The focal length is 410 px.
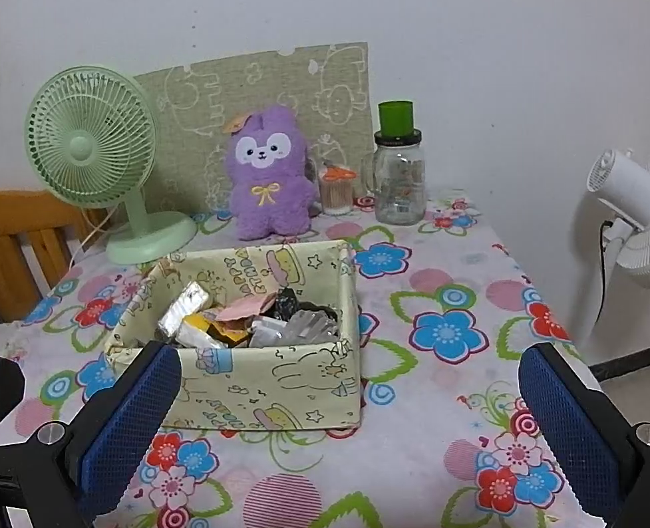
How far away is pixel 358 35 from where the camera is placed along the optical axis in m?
0.612

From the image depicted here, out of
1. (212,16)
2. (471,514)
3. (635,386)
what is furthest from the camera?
(635,386)

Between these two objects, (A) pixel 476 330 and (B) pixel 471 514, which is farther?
(A) pixel 476 330

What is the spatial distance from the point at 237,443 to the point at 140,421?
0.259 metres

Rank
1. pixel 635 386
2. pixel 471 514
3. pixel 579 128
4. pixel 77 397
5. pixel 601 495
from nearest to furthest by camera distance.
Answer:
pixel 601 495 → pixel 471 514 → pixel 77 397 → pixel 579 128 → pixel 635 386

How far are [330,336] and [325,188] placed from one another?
16.23 inches

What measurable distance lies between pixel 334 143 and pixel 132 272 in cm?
40.9

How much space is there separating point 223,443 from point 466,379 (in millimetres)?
221

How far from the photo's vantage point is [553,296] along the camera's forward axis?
0.877 metres

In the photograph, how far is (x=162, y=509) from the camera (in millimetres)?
261

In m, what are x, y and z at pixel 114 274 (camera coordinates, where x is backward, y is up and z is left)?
(-0.594, -0.022, 0.335)

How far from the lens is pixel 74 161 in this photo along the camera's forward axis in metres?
0.483

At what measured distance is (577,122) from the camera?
67.0 centimetres

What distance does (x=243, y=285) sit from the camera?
1.368 feet

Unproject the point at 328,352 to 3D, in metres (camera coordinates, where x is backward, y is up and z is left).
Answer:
(-0.270, -0.059, -0.002)

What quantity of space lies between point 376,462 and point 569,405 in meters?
0.244

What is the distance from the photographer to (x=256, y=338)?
0.342 metres

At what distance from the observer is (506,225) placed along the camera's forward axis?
2.582ft

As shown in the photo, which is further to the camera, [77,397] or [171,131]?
[171,131]

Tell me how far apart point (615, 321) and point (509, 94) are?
0.746 meters

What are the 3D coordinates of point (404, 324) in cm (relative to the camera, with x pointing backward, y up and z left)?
(-42.6, -6.5, -8.4)

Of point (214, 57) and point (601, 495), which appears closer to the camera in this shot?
point (601, 495)

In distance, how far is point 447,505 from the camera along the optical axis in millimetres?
247
